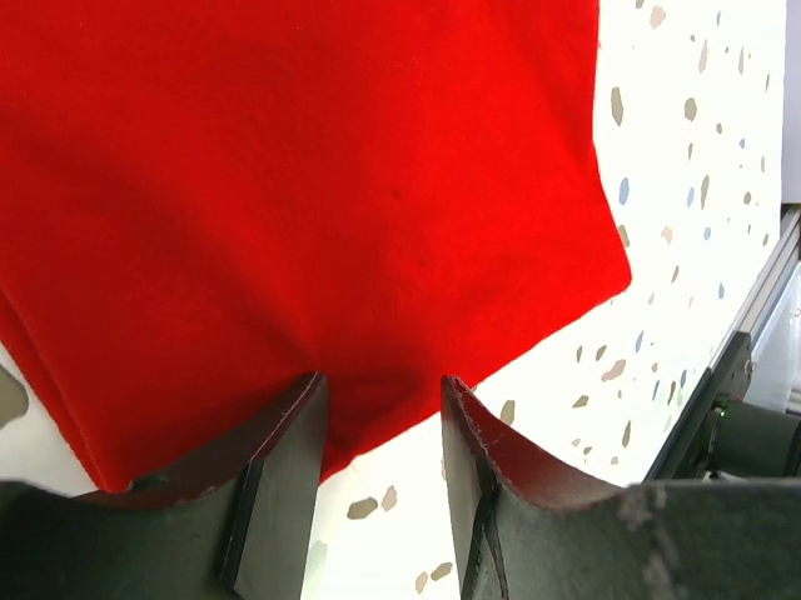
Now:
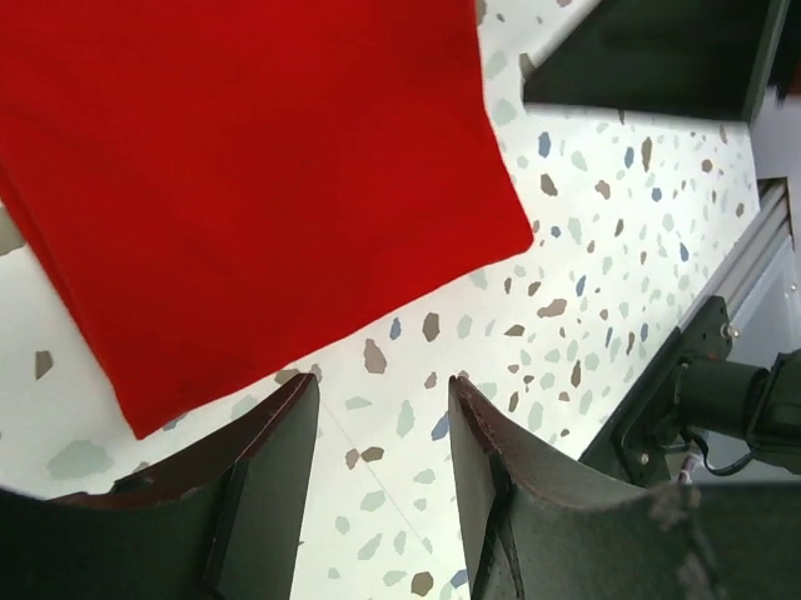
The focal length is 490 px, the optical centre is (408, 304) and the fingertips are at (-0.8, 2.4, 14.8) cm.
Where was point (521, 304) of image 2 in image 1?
[588, 372]
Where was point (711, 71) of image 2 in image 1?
out of view
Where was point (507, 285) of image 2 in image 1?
[578, 354]
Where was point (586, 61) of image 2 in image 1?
out of view
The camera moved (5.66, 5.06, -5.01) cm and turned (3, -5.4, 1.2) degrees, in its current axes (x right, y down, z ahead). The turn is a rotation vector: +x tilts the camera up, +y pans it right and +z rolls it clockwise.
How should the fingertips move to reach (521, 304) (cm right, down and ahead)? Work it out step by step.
Same point in image 1: (588, 372)
Lens distortion: small
Without the rotation = (588, 372) rotated by (-3, 5.4, -1.2) degrees = (646, 397)
Shift in x = 646 - 521 = 125 px
Pixels from centre = 646 - 408 = 238 px
Depth = (focal length * move right - pixels from centre * move ahead) / shift = (490 * 5.66 - 238 * (-5.01)) / 125 = (2773.4 - (-1192.38)) / 125 = 3965.78 / 125 = 31.7 cm
Right of the camera = (x - centre x) * depth / focal length = (521 - 408) * 31.7 / 490 = 7.3 cm
Down from the camera = (y - centre y) * depth / focal length = (304 - 304) * 31.7 / 490 = 0.0 cm
Offset = (right, down, depth) - fingertips = (7.3, 0.0, 31.7) - (-0.8, 2.4, 14.8) = (8.1, -2.4, 16.9) cm
Between the fingers? no
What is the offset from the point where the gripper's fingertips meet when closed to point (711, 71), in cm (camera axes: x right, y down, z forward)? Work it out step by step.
Same point in image 1: out of view, so can't triangulate
Depth: about 14.1 cm
Right of the camera: about 8.9 cm
Down from the camera: about -6.8 cm
Offset = (right, down, depth) - fingertips = (8.9, -6.8, 14.1) - (-0.8, 2.4, 14.8) = (9.7, -9.2, -0.7) cm
Between the fingers? no
